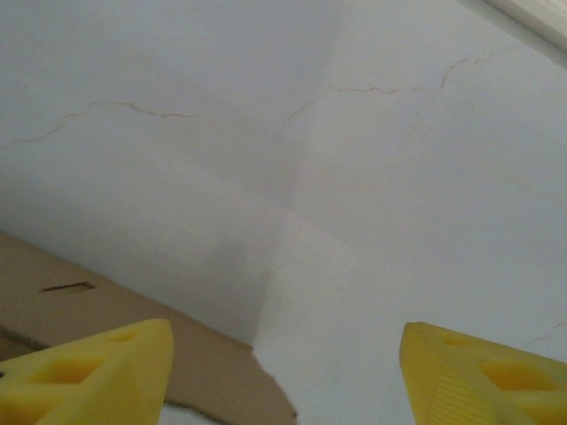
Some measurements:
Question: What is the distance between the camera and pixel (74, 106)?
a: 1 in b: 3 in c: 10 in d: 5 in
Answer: c: 10 in

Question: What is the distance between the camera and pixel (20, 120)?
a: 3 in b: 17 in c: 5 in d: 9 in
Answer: d: 9 in

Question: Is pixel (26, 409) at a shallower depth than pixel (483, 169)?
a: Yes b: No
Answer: a: Yes

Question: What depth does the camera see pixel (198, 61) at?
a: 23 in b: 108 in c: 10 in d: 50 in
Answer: c: 10 in

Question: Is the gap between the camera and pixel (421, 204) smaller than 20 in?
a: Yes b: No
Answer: a: Yes

